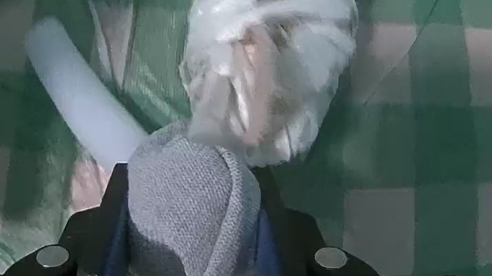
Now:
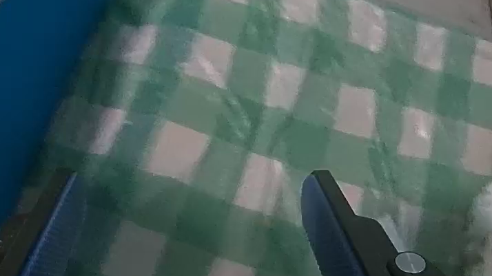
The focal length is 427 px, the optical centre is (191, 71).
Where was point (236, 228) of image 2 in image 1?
out of view
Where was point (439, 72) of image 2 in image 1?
out of view
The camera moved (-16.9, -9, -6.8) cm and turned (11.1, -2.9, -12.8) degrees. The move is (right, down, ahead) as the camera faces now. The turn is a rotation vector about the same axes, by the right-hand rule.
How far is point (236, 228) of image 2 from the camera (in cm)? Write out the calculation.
Same point in image 1: out of view, so can't triangulate
Depth: about 24.5 cm
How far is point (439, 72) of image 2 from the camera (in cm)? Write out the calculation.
Same point in image 1: out of view, so can't triangulate
Depth: about 28.0 cm
